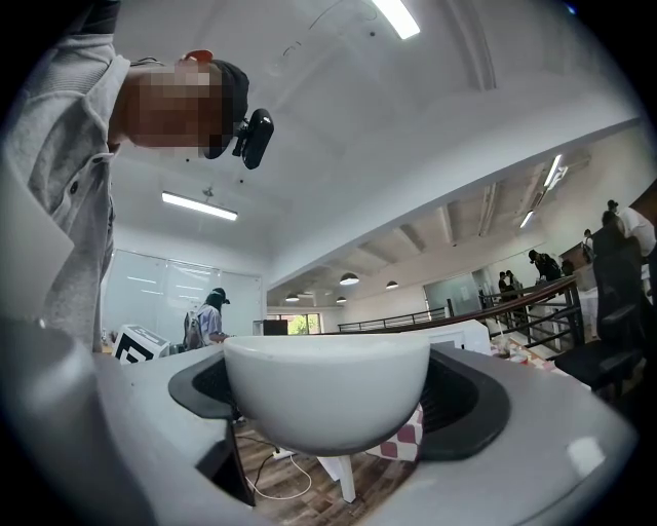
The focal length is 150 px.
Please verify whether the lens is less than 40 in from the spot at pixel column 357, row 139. No
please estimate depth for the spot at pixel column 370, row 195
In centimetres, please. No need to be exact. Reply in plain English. The depth of the spot at pixel column 370, row 195 is 221 cm.
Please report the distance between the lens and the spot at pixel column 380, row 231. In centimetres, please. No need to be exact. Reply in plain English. From the lens, the spot at pixel column 380, row 231 is about 211 cm away.
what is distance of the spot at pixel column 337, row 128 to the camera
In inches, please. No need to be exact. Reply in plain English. The camera sees the spot at pixel column 337, row 128 at a depth of 83 in.
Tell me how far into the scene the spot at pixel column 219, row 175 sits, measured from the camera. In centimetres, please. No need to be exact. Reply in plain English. The range from the camera to the spot at pixel column 219, row 175 is 251 cm.
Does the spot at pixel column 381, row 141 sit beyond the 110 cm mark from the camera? Yes
